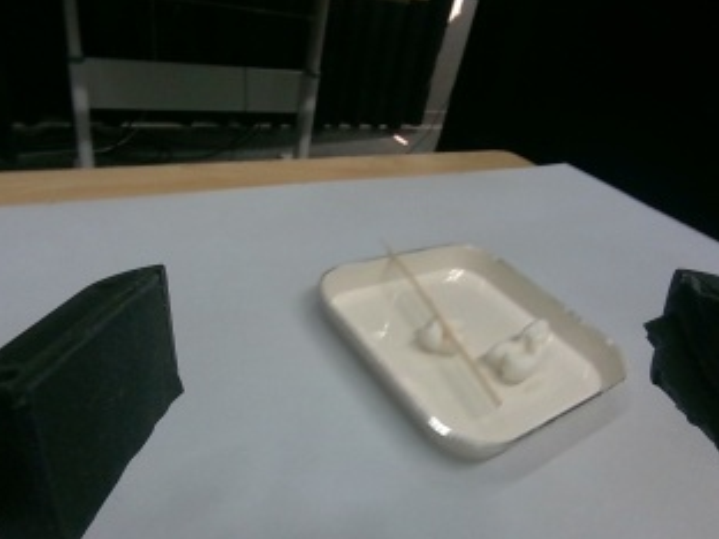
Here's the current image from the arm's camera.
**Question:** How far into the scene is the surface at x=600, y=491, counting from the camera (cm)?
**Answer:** ~23.5 cm.

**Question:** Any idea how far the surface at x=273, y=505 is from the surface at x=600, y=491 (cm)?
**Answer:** ~15.3 cm.

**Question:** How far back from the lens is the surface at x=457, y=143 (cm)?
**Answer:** ~139.2 cm.

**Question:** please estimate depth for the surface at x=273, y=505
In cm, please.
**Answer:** ~19.9 cm.

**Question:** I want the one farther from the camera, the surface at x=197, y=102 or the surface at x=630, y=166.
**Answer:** The surface at x=197, y=102.

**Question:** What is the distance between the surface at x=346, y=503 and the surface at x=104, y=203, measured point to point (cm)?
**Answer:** ~27.9 cm.

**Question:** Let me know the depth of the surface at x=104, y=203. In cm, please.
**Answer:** ~36.4 cm.

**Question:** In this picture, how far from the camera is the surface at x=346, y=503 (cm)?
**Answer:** ~20.6 cm.

